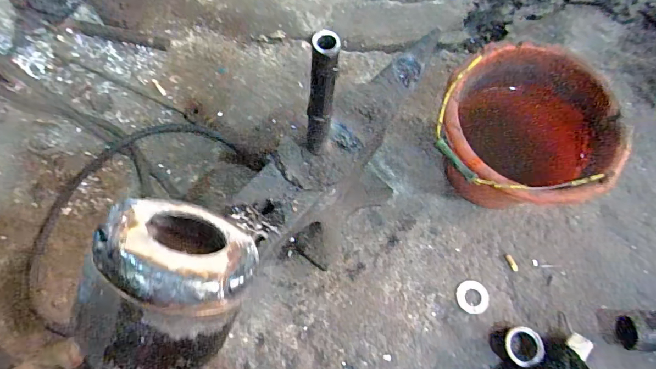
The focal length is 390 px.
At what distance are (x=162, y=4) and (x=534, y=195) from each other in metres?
0.855

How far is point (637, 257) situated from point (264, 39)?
2.845ft

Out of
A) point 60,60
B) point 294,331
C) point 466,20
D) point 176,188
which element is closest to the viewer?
point 294,331

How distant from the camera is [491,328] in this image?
661 mm

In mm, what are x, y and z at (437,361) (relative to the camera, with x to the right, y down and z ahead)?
(181, 292, 644)

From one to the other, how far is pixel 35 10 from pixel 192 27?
31.9 centimetres

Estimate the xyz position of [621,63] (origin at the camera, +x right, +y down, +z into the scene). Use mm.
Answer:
(756, -310, 1004)

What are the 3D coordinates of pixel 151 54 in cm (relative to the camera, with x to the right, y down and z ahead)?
(-38.6, -28.6, 85.5)

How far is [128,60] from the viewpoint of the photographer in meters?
0.850

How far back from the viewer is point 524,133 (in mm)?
722

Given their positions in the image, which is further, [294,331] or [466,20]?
[466,20]

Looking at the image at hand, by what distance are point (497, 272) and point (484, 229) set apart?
0.081 meters

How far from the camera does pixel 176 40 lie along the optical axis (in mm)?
870

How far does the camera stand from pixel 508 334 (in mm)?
636

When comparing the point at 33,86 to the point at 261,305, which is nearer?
the point at 261,305

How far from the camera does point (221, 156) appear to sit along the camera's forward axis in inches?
30.36

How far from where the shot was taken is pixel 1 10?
830 millimetres

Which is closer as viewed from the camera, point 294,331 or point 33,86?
point 294,331

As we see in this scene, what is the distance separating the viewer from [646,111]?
89.8cm

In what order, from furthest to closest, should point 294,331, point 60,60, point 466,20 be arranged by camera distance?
1. point 466,20
2. point 60,60
3. point 294,331

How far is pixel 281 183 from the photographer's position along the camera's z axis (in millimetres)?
505

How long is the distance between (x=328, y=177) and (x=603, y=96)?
45.8 centimetres

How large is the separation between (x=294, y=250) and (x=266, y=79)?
386 mm
